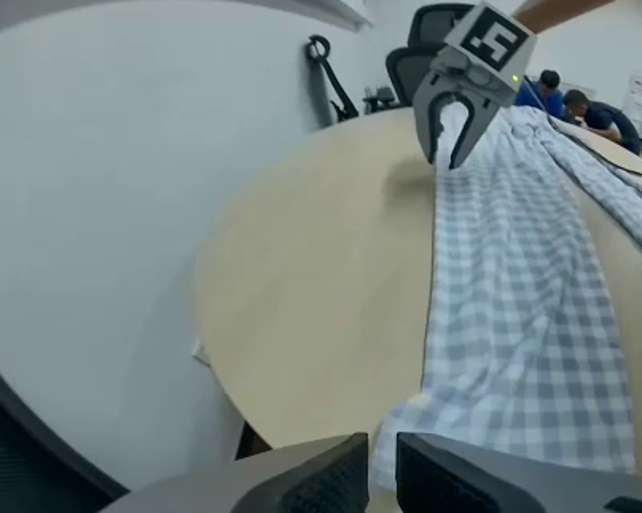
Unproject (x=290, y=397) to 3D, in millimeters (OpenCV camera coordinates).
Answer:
(-26, 98, 155)

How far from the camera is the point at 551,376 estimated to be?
0.098 m

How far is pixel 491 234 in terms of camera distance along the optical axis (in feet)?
0.694

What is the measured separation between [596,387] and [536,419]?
0.057 m

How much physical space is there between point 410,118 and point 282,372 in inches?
27.36

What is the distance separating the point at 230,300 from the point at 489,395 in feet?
0.831

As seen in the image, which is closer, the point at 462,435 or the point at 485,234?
the point at 462,435

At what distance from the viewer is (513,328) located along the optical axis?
0.134m

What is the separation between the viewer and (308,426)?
0.445ft

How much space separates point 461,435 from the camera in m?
0.097

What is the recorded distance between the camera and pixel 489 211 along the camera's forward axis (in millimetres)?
240

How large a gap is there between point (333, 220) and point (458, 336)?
0.675 ft

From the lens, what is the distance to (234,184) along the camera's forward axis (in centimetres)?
91.8

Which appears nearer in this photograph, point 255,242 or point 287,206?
point 255,242

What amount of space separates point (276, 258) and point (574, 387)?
302 mm

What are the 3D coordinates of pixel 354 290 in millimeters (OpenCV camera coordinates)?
(29, 30, 211)

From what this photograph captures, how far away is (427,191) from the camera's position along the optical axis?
0.302 meters

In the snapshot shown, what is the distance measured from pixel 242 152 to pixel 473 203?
0.920 metres

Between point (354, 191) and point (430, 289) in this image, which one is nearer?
point (430, 289)

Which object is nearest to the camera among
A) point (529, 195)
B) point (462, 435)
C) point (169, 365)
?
point (462, 435)

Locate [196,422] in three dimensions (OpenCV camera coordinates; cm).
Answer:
(-41.0, 47.4, 61.8)

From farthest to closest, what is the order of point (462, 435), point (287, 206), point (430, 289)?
point (287, 206)
point (430, 289)
point (462, 435)

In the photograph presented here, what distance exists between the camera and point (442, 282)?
18.6cm
